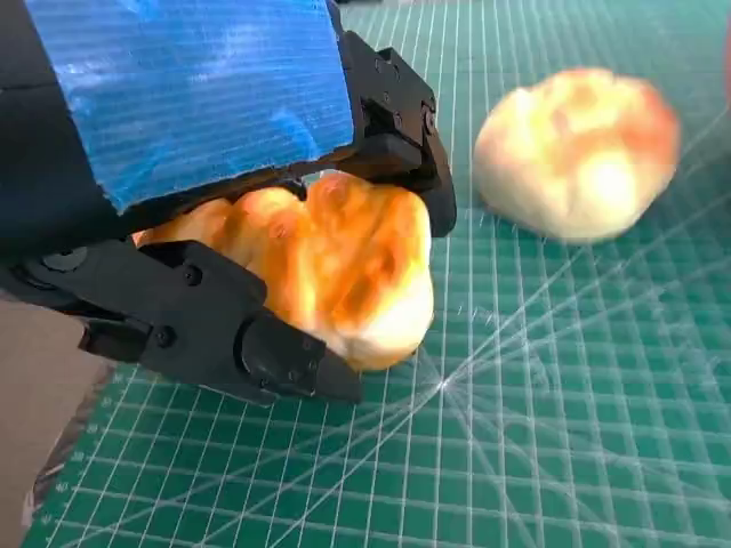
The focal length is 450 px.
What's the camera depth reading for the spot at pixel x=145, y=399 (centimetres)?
16.3
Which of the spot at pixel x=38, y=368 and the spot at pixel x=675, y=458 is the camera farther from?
spot at pixel x=38, y=368
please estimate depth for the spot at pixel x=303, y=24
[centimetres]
6.7
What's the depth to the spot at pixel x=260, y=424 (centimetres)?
15.2
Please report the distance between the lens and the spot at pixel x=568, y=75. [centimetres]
18.2
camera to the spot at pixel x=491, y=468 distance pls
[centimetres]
13.5
